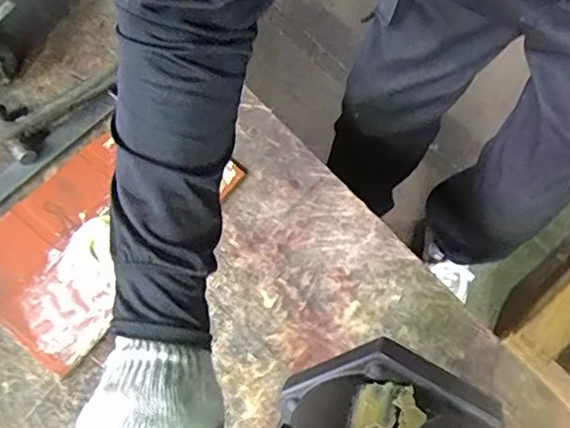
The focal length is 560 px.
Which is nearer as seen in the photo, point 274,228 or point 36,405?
point 36,405

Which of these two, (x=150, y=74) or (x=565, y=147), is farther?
(x=565, y=147)

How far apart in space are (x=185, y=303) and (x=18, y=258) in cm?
34.9

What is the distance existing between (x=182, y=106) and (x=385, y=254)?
36.9 centimetres

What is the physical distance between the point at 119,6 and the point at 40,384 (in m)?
0.40

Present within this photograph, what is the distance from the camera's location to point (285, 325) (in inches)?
23.48

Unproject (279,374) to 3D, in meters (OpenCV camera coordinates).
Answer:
(-0.007, 0.163, 0.578)

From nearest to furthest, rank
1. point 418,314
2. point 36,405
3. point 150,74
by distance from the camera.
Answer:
point 150,74 → point 36,405 → point 418,314

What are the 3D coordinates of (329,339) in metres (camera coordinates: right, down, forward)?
(0.045, 0.130, 0.593)

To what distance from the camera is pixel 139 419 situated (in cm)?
28.4

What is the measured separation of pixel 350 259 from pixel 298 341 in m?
0.11

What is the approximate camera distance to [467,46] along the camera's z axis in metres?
0.69

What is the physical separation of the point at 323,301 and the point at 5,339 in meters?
0.33

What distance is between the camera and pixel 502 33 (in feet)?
2.23

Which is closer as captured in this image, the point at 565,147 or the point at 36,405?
the point at 36,405

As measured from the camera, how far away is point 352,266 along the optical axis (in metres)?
0.63

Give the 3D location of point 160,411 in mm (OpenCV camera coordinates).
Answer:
(-65, 102, 289)

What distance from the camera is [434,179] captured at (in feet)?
4.01

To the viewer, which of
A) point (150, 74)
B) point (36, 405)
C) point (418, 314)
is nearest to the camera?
point (150, 74)

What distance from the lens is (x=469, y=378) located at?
590 millimetres

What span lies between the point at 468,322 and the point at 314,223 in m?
0.19

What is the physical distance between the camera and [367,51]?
29.66 inches

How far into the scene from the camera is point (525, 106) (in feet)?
2.20
